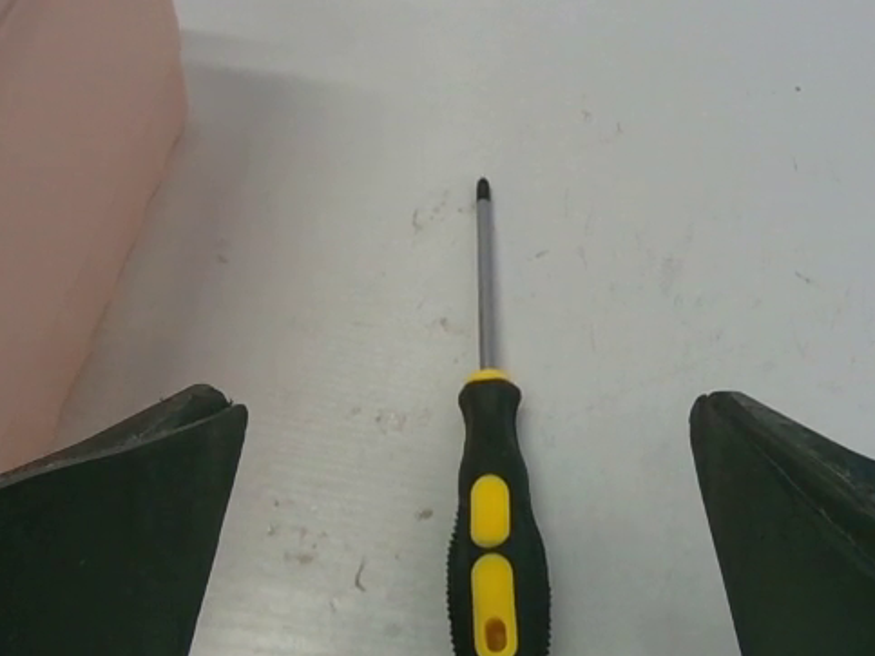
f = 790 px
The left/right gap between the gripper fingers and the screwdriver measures 0.009 m right.
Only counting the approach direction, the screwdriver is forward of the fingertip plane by 0.006 m.
